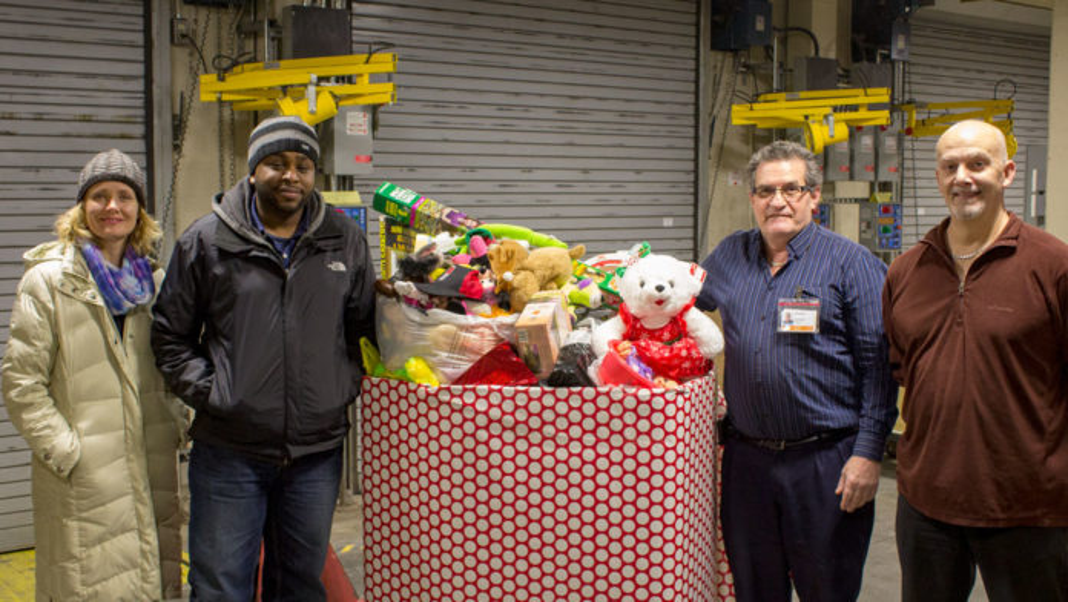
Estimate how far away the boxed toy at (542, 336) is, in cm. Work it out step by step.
Edges: (560, 293), (528, 367)
Real span ≈ 21.5 cm
Span in the image = sqrt((560 - 528)^2 + (367 - 293)^2) = 81 px
Focal length ≈ 890 px
Depth = focal length * real span / span in the image = 890 * 21.5 / 81 = 236.2 cm
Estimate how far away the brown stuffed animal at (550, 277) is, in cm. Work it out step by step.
Edges: (508, 289), (584, 252)
Real span ≈ 24.6 cm
Span in the image = sqrt((584 - 508)^2 + (289 - 252)^2) = 85 px
Depth = focal length * real span / span in the image = 890 * 24.6 / 85 = 257.6 cm
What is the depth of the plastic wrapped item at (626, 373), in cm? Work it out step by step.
Edges: (597, 381), (655, 384)
Real span ≈ 15.2 cm
Span in the image = sqrt((655 - 597)^2 + (384 - 381)^2) = 58 px
Depth = focal length * real span / span in the image = 890 * 15.2 / 58 = 233.2 cm
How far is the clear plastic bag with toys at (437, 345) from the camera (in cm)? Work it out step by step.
Edges: (375, 319), (513, 339)
Real span ≈ 38.4 cm
Span in the image = sqrt((513 - 375)^2 + (339 - 319)^2) = 139 px
Depth = focal length * real span / span in the image = 890 * 38.4 / 139 = 245.9 cm
